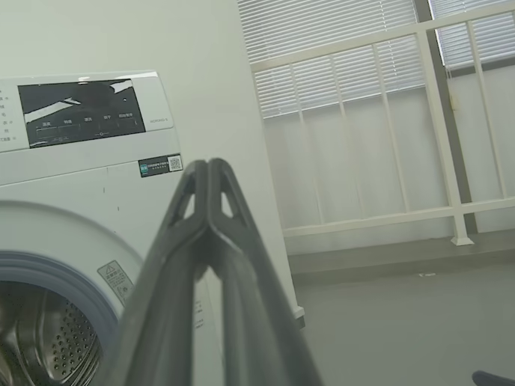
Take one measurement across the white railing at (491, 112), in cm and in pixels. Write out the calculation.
Physical size: about 83.0 cm
Endpoints: (469, 11), (513, 206)
Size in the image = sqrt((513 - 469)^2 + (206 - 11)^2) = 200 px
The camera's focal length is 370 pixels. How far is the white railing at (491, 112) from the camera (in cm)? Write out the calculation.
Depth = focal length * physical size / size in the image = 370 * 83.0 / 200 = 153.6 cm
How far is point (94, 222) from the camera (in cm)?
47.3
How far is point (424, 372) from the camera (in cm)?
95.6
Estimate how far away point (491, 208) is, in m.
1.501
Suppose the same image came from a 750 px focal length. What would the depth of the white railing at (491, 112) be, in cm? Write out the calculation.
Depth = focal length * physical size / size in the image = 750 * 83.0 / 200 = 311.2 cm
